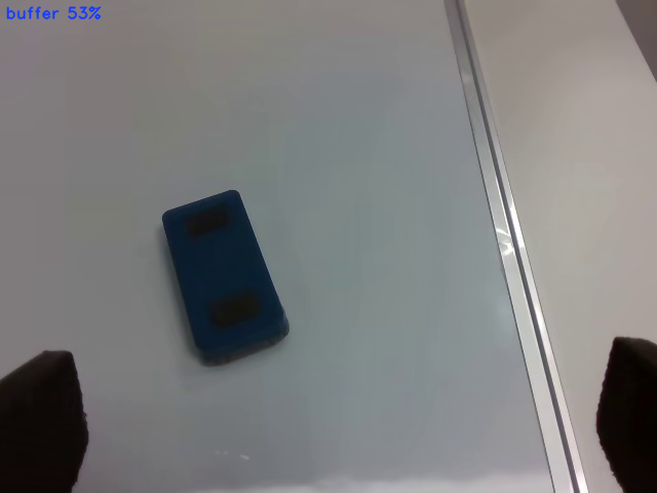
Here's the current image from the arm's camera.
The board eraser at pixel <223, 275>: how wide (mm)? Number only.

55

